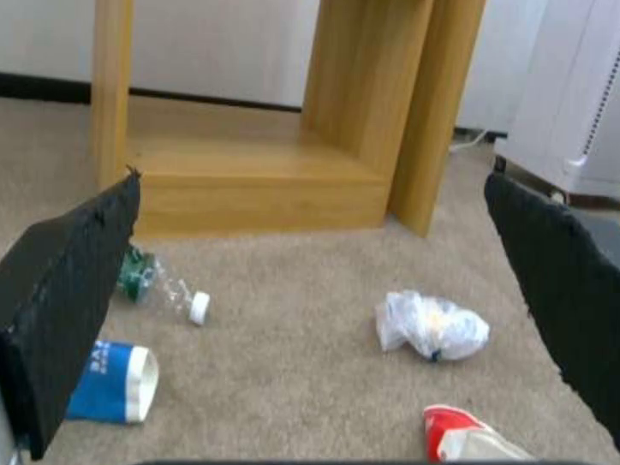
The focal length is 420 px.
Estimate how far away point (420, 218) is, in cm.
95.5
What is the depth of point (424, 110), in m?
0.93
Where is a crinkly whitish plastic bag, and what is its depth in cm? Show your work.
Position in the image: (444, 330)
Edges: (376, 315), (487, 339)
Size in the image = √((487 - 376)² + (339 - 315)²) = 114 px
True size ≈ 16.1 cm
Distance = focal length × true size / size in the image = 420 × 16.1 / 114 = 59.3 cm
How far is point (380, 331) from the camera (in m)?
0.61
